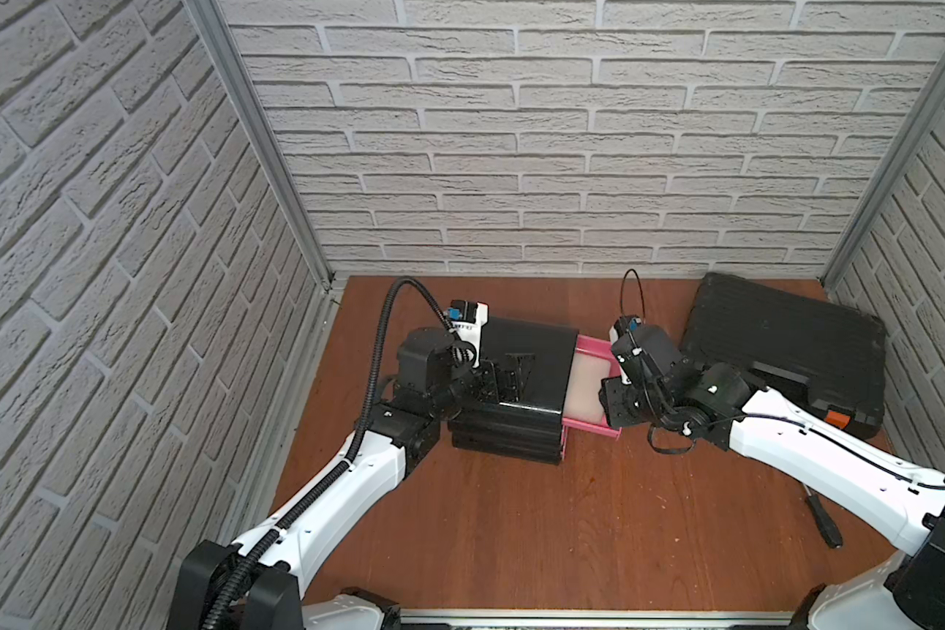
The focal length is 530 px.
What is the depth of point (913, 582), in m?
0.448
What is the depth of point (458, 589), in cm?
81.2
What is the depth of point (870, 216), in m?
1.095
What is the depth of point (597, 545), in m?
0.859
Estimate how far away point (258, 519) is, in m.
0.899
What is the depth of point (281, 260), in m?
1.097
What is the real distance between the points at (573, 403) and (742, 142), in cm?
61.0
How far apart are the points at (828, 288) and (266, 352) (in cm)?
125.2
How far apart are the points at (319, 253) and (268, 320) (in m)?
0.225
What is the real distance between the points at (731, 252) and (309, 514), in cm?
103.6
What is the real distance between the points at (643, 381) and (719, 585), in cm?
42.5
